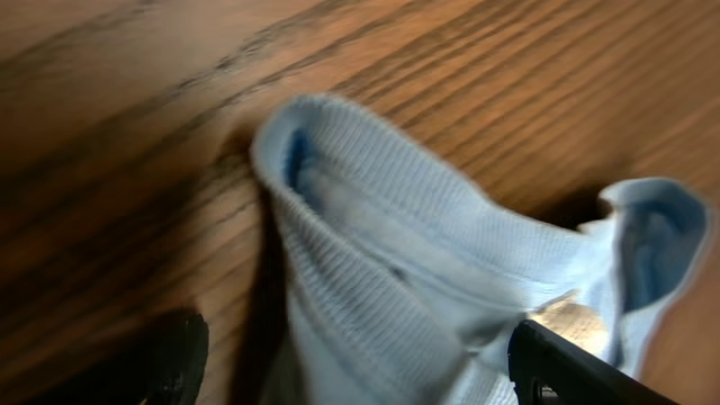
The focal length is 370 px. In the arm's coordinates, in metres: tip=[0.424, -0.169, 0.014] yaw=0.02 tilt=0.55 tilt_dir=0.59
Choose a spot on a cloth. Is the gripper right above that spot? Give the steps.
Cloth: pixel (423, 268)
Going straight down, the gripper lands at: (346, 321)
Error right in the image: about 0.026 m
Error up in the image: about 0.011 m
Image right, in the arm's axes = (cos(yaw), sin(yaw)) = (cos(0.02), sin(0.02)) = (1.000, 0.020)
Image up, in the arm's axes = (-sin(yaw), cos(yaw)) = (-0.020, 1.000)
Move = error right * image right + error up * image up = 0.026 * (1.000, 0.020) + 0.011 * (-0.020, 1.000) = (0.026, 0.012) m
Goal = tip + move = (0.424, -0.169) + (0.026, 0.012) = (0.450, -0.157) m
Length of the move = sqrt(0.026^2 + 0.012^2) = 0.029 m
Lined up (within 0.02 m)? 0.029 >= 0.02, so no
